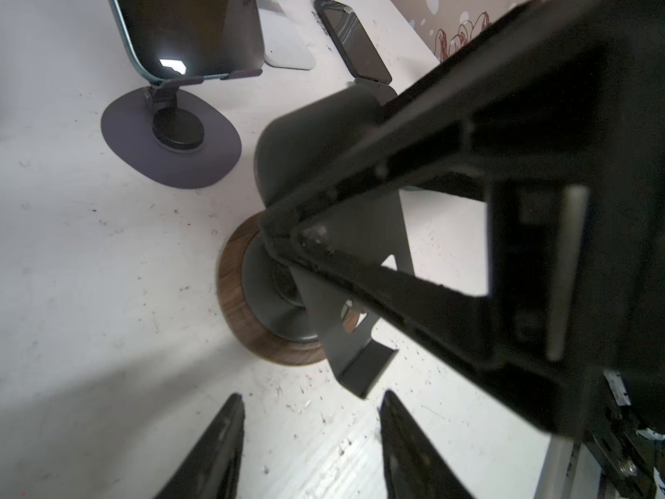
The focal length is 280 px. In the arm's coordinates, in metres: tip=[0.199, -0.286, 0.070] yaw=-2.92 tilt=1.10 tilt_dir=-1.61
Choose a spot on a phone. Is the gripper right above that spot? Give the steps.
Phone: pixel (189, 37)
Spot straight below the gripper: (310, 402)
Gap right in the image ≈ -0.070 m
Gap up in the image ≈ 0.139 m
Image right, in the arm's axes = (cos(yaw), sin(yaw)) = (cos(-2.92), sin(-2.92)) = (-0.976, -0.220)
Image up, in the arm's axes = (-sin(yaw), cos(yaw)) = (0.220, -0.976)
Move = gap right × image right + gap up × image up = -0.070 × (-0.976, -0.220) + 0.139 × (0.220, -0.976) = (0.099, -0.120) m
Target = tip + move = (0.199, -0.286) + (0.099, -0.120) = (0.298, -0.406) m
Distance to move = √(0.099² + (-0.120)²) = 0.156 m
Lined up (within 0.02 m)? 0.156 ≥ 0.02, so no
